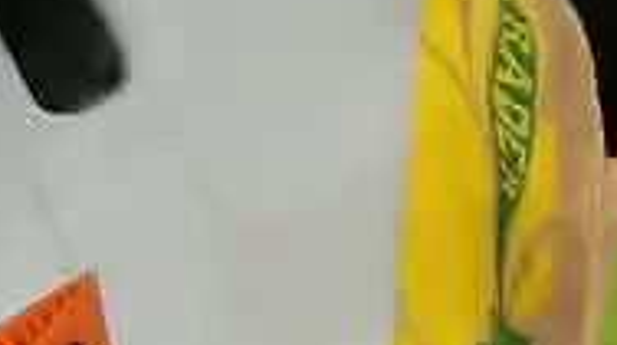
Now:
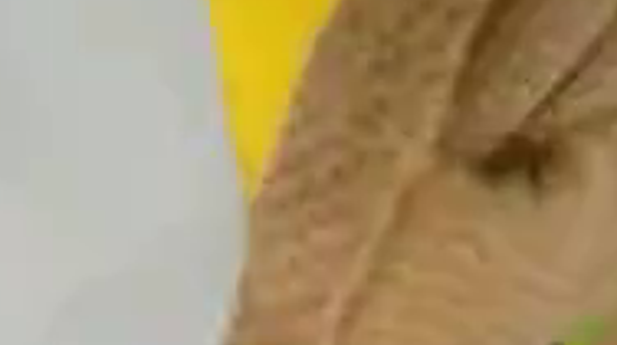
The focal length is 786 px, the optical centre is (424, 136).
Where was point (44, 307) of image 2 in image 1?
out of view
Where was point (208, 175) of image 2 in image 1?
[382, 285]
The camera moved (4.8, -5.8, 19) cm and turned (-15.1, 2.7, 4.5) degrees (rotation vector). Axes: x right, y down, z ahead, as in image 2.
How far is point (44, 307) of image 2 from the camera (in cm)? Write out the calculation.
Match in image 1: out of view, so can't triangulate
Estimated depth ≈ 40.7 cm
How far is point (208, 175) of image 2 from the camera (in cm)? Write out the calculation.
Match in image 1: (382, 285)
Lens distortion: small
With the camera's turn undone = (382, 285) rotated by (15.1, -2.7, -4.5) degrees = (349, 81)
Disparity in x = 349 − 208 = 141 px
Pixels from centre = 349 − 424 = -75 px
Depth = (focal length × move right − pixels from centre × move ahead) ÷ disparity = (786 × 4.8 − (-75) × 19) ÷ 141 = (3772.8 − (-1425)) ÷ 141 = 5197.8 ÷ 141 = 36.9 cm
